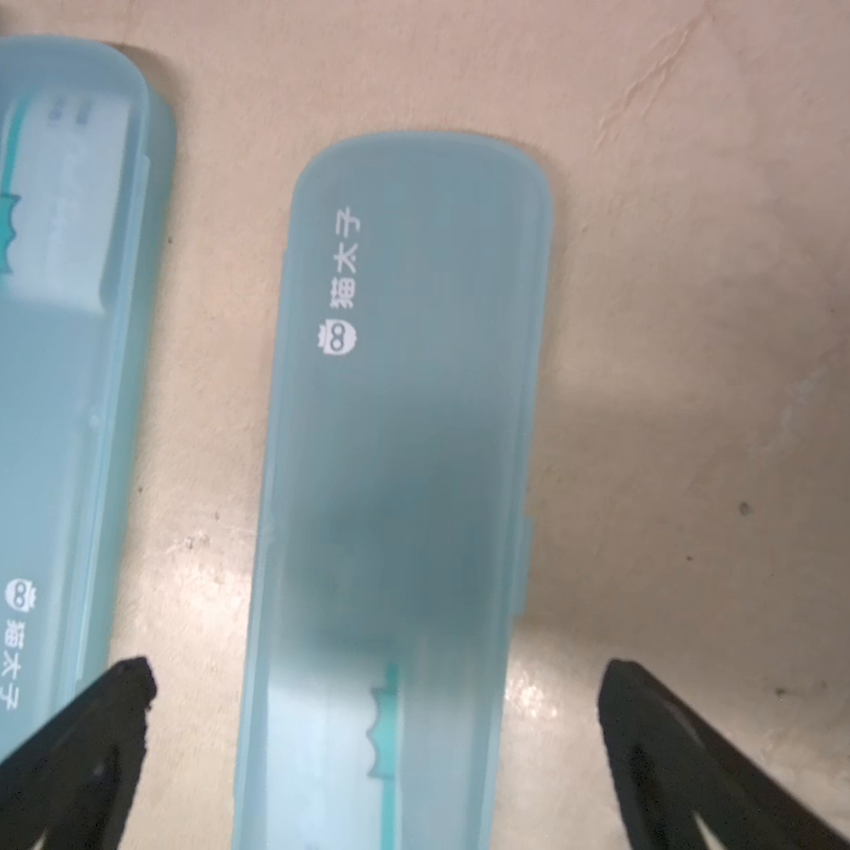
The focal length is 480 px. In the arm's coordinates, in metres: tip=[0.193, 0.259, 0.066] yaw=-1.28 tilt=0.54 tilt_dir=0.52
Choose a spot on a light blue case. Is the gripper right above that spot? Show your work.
Light blue case: at (394, 529)
Where the gripper would land: (396, 624)
Error right in the image: about -0.001 m
Error up in the image: about 0.025 m
Image right, in the arm's axes = (cos(yaw), sin(yaw)) = (cos(-1.28), sin(-1.28)) = (0.287, -0.958)
Image up, in the arm's axes = (-sin(yaw), cos(yaw)) = (0.958, 0.287)
Move = error right * image right + error up * image up = -0.001 * (0.287, -0.958) + 0.025 * (0.958, 0.287) = (0.024, 0.008) m
Goal = tip + move = (0.193, 0.259) + (0.024, 0.008) = (0.217, 0.267) m
Length of the move = sqrt(0.024^2 + 0.008^2) = 0.025 m
Lined up (within 0.02 m)? 0.025 >= 0.02, so no
